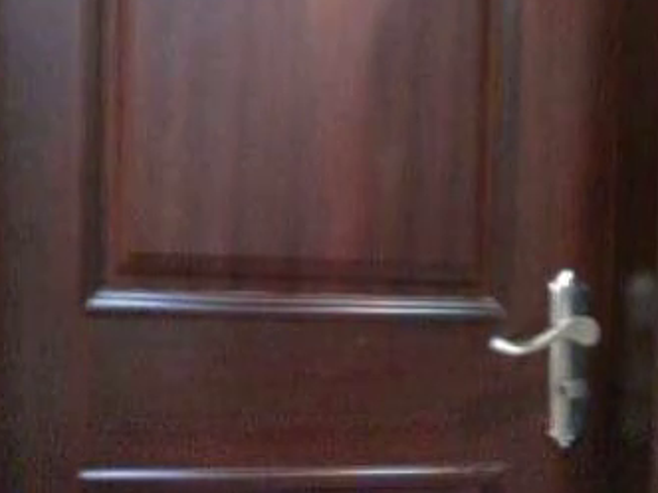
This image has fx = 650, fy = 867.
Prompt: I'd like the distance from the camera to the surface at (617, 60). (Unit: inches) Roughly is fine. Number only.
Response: 28

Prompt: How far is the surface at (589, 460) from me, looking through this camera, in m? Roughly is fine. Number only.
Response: 0.71

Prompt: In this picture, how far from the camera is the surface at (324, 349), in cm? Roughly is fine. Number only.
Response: 70

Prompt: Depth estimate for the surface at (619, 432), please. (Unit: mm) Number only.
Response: 680

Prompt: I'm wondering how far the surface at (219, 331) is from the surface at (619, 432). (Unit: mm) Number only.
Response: 441

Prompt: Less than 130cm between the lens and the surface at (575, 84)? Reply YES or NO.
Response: YES

